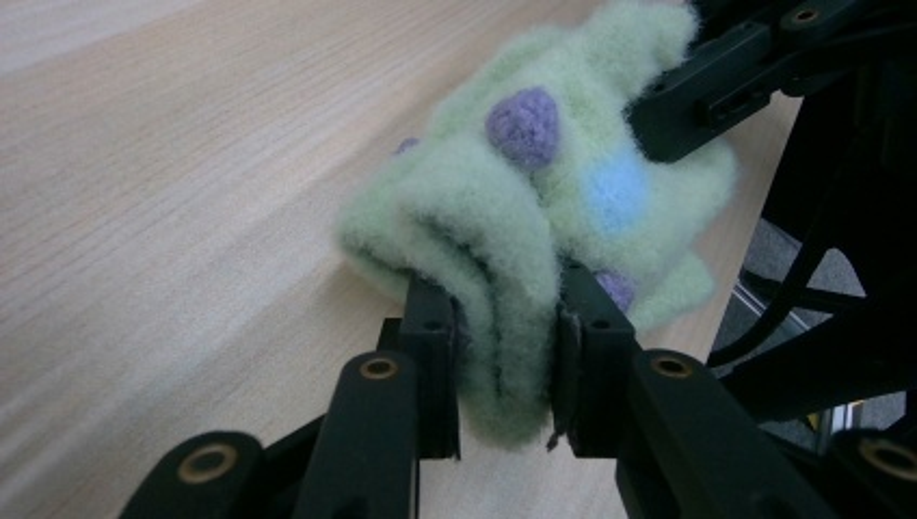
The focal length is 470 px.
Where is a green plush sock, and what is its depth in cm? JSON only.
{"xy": [526, 187], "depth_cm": 8.7}
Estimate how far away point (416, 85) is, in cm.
15.7
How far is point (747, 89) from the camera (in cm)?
10.4
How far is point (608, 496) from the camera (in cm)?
12.3
